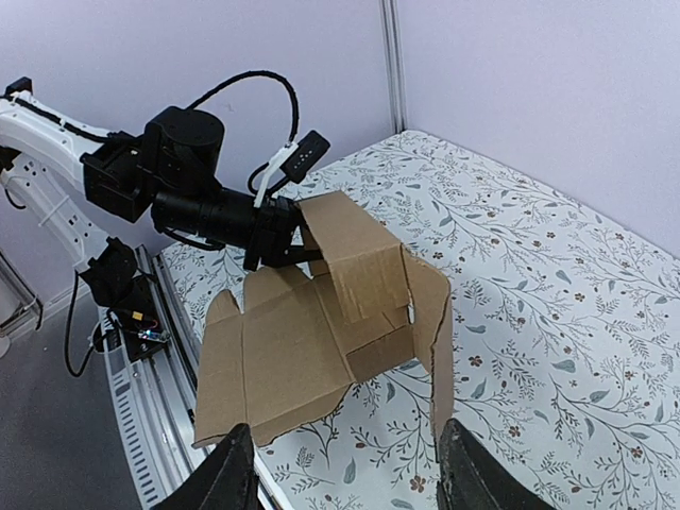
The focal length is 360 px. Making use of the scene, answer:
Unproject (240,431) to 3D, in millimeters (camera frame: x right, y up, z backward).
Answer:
(-27, -48, -86)

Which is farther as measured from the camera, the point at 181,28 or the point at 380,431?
the point at 181,28

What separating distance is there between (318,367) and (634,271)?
0.540 metres

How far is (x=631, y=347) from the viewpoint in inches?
14.74

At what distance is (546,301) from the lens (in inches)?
18.24

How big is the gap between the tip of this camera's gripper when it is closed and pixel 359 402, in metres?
0.338

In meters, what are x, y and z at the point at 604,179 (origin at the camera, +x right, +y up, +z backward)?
(0.493, 0.138, -0.548)

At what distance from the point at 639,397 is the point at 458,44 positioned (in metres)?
0.736

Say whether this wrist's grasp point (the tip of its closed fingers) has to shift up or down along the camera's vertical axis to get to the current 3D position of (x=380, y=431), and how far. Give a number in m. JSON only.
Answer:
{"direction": "down", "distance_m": 0.150}

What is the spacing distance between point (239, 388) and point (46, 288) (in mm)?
643

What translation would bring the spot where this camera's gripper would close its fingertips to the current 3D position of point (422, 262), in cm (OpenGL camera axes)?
(4.3, 4.7, -10.4)

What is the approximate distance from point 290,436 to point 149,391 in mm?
224

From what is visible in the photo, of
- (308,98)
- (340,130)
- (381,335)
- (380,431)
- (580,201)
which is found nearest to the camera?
(381,335)

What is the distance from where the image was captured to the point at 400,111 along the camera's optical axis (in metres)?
0.940

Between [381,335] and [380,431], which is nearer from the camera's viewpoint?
[381,335]

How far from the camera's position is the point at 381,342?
9.50 inches

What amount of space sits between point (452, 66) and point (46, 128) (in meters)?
0.775

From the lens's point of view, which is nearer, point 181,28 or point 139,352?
point 139,352

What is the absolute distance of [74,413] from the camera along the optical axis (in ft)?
1.370

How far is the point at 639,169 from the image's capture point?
0.473m

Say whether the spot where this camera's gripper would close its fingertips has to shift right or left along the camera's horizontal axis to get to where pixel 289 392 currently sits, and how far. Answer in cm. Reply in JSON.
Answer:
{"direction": "left", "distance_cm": 4.2}

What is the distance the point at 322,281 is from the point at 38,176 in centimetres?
41.0

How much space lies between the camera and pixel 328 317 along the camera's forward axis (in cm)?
32.9

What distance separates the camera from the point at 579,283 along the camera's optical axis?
0.473 m

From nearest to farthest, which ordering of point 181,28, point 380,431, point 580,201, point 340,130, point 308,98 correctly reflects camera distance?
point 380,431 → point 181,28 → point 580,201 → point 308,98 → point 340,130

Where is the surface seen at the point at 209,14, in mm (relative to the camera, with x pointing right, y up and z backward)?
(-252, 456, -559)

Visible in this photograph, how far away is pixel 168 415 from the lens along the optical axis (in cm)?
41.5
